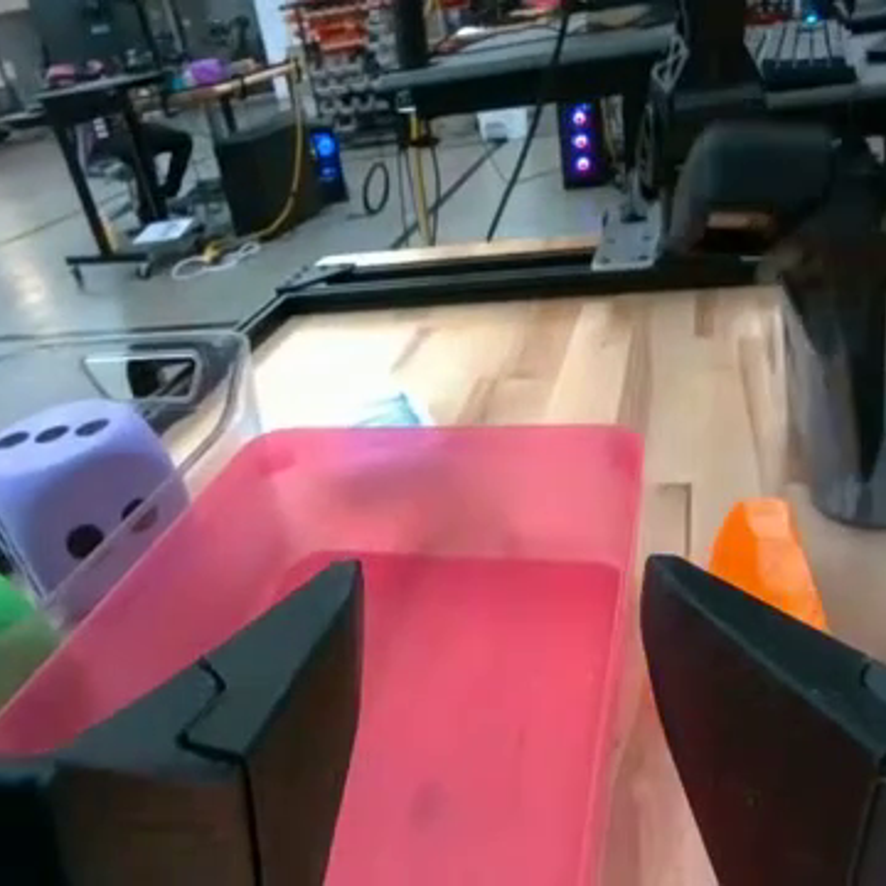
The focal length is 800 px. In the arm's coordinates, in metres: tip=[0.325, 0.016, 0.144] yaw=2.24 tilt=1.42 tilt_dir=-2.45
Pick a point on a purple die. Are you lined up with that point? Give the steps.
Purple die: at (79, 486)
Where the gripper would land if lowered vertically: below the picture
Offset right in the picture: about -0.191 m
Offset up in the picture: about 0.226 m
Picture right, in the arm's axes = (cos(yaw), sin(yaw)) = (cos(2.24), sin(2.24)) = (-0.620, 0.784)
Picture up, in the arm's axes = (-sin(yaw), cos(yaw)) = (-0.784, -0.620)
Move = offset right * picture right + offset up * picture up = -0.191 * (-0.620, 0.784) + 0.226 * (-0.784, -0.620) = (-0.059, -0.290) m
New position = tip + move = (0.325, 0.016) + (-0.059, -0.290) = (0.266, -0.274) m
Length of the move = sqrt((-0.059)^2 + (-0.290)^2) = 0.296 m
Lined up (within 0.02 m)? 0.296 >= 0.02, so no
